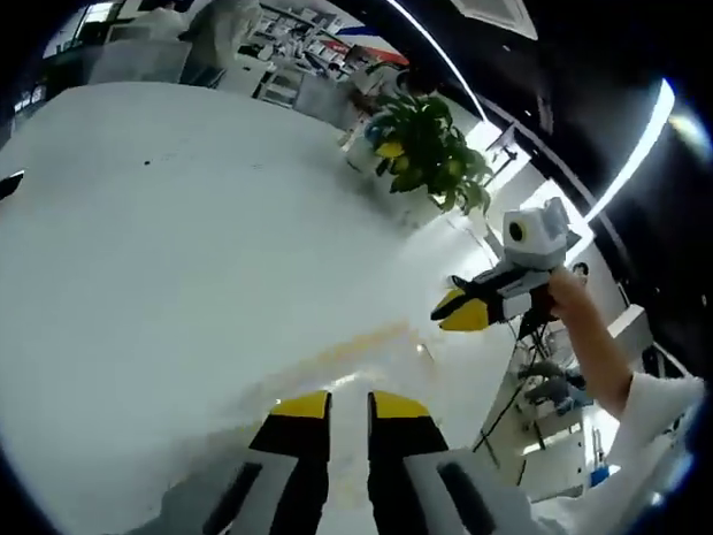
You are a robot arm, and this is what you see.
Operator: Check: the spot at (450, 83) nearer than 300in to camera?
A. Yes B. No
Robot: A.
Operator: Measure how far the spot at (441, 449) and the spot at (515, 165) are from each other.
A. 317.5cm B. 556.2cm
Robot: B.
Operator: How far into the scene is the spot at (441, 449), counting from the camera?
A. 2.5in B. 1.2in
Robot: A.
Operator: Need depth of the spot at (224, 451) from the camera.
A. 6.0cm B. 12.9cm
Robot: B.
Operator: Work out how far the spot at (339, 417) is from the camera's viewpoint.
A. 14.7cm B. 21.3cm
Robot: B.
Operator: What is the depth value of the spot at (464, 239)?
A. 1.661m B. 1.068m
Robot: B.
